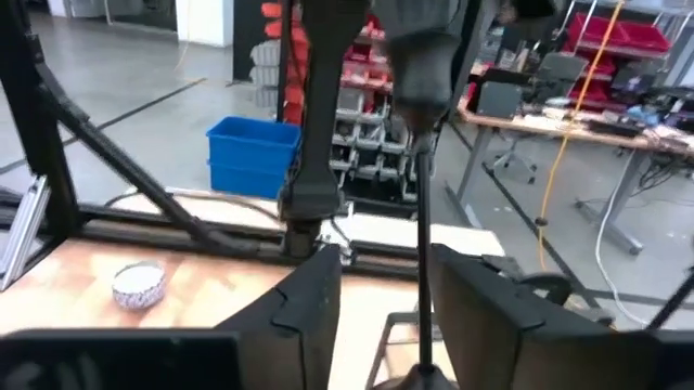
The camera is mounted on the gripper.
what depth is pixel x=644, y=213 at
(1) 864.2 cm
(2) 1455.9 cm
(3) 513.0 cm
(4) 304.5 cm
(4)
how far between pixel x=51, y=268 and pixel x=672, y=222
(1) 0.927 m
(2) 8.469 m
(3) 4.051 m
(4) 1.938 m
(3)
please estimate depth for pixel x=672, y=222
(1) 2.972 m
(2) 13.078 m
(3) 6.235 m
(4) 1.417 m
(1)
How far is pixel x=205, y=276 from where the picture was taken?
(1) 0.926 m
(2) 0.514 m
(2)
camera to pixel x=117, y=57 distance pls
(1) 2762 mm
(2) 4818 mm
(2)
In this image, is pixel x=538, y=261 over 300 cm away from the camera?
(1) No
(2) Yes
(1)
